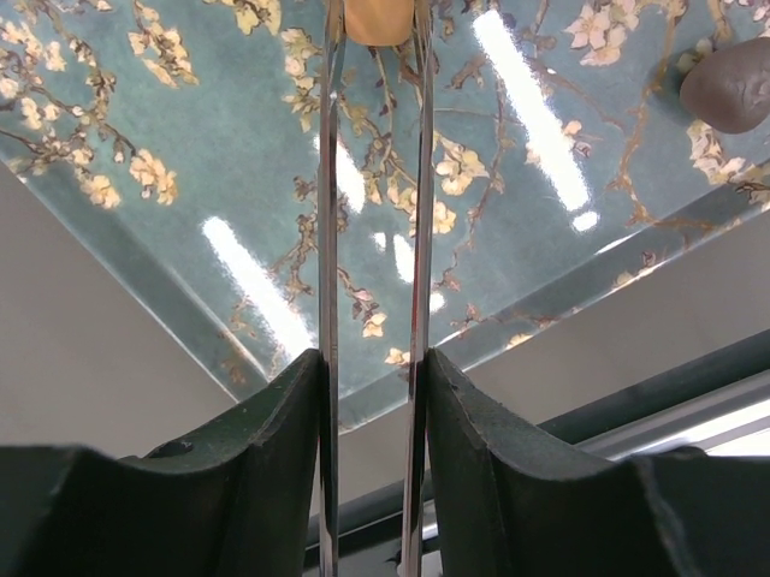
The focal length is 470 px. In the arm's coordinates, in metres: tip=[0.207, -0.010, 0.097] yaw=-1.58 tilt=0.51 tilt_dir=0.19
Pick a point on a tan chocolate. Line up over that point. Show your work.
Tan chocolate: at (379, 18)
Going straight down, the gripper lands at: (394, 271)
Error right in the picture: about -0.003 m
Error up in the picture: about 0.100 m
Picture right, in the arm's axes = (cos(yaw), sin(yaw)) = (cos(-1.58), sin(-1.58)) = (-0.009, -1.000)
Picture up, in the arm's axes = (-sin(yaw), cos(yaw)) = (1.000, -0.009)
Move = error right * picture right + error up * picture up = -0.003 * (-0.009, -1.000) + 0.100 * (1.000, -0.009) = (0.100, 0.002) m
Goal = tip + move = (0.207, -0.010) + (0.100, 0.002) = (0.307, -0.008) m
Length of the move = sqrt(0.100^2 + 0.002^2) = 0.100 m
Lined up before the move (within 0.02 m)? 0.100 >= 0.02, so no
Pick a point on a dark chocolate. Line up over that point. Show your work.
Dark chocolate: at (729, 83)
Going straight down, the gripper lands at: (394, 271)
Error right in the picture: about 0.117 m
Error up in the picture: about 0.083 m
Picture right, in the arm's axes = (cos(yaw), sin(yaw)) = (cos(-1.58), sin(-1.58)) = (-0.009, -1.000)
Picture up, in the arm's axes = (-sin(yaw), cos(yaw)) = (1.000, -0.009)
Move = error right * picture right + error up * picture up = 0.117 * (-0.009, -1.000) + 0.083 * (1.000, -0.009) = (0.082, -0.118) m
Goal = tip + move = (0.207, -0.010) + (0.082, -0.118) = (0.289, -0.128) m
Length of the move = sqrt(0.082^2 + (-0.118)^2) = 0.144 m
Lined up before the move (within 0.02 m)? 0.144 >= 0.02, so no
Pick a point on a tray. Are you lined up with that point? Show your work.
Tray: at (181, 107)
Going straight down, the gripper lands at: (394, 271)
Error right in the picture: about -0.094 m
Error up in the picture: about 0.073 m
Picture right, in the arm's axes = (cos(yaw), sin(yaw)) = (cos(-1.58), sin(-1.58)) = (-0.009, -1.000)
Picture up, in the arm's axes = (-sin(yaw), cos(yaw)) = (1.000, -0.009)
Move = error right * picture right + error up * picture up = -0.094 * (-0.009, -1.000) + 0.073 * (1.000, -0.009) = (0.074, 0.093) m
Goal = tip + move = (0.207, -0.010) + (0.074, 0.093) = (0.281, 0.083) m
Length of the move = sqrt(0.074^2 + 0.093^2) = 0.119 m
Lined up (within 0.02 m)? 0.119 >= 0.02, so no
